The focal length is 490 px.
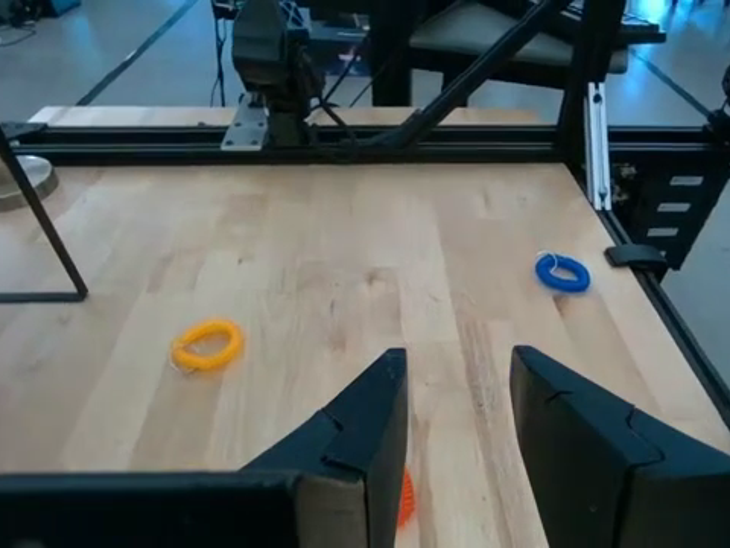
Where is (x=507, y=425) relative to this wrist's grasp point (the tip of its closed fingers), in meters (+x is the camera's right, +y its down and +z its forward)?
(0.083, 0.089, 0.238)

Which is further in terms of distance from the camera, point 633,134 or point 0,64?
point 0,64

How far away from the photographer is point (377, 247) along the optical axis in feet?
1.660

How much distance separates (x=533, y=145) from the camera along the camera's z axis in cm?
64.6

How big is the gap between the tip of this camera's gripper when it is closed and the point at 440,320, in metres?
0.322

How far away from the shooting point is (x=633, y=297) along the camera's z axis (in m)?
0.441

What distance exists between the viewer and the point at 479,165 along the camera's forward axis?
0.636 meters

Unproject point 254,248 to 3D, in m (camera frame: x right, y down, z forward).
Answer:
(-0.110, -0.025, 0.510)

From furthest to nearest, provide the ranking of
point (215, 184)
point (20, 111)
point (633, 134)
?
1. point (20, 111)
2. point (633, 134)
3. point (215, 184)

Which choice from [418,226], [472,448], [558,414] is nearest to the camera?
[558,414]

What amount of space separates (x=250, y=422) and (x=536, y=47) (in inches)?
29.67

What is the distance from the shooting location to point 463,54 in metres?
0.827

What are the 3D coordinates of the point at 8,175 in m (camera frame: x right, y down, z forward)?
(-0.392, -0.108, 0.577)

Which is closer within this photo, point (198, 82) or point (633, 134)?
point (633, 134)

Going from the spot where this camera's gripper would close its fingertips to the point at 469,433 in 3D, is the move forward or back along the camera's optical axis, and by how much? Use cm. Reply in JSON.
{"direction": "forward", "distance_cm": 23.4}

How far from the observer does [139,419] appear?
0.363 m

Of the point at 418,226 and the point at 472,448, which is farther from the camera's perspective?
the point at 418,226

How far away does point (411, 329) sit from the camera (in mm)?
419

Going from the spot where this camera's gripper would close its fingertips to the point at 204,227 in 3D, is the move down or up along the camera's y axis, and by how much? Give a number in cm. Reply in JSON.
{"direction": "up", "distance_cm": 6.9}

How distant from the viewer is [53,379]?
0.392m

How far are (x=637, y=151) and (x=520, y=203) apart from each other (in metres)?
0.208

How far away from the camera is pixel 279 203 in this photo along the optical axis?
0.572 metres

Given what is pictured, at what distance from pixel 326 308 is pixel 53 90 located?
132.16 inches

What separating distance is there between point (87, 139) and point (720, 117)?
85.2cm

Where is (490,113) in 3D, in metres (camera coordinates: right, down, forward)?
(0.191, -0.244, 0.736)

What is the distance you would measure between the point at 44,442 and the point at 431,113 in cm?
50.9

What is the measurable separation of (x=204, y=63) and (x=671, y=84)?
10.428 ft
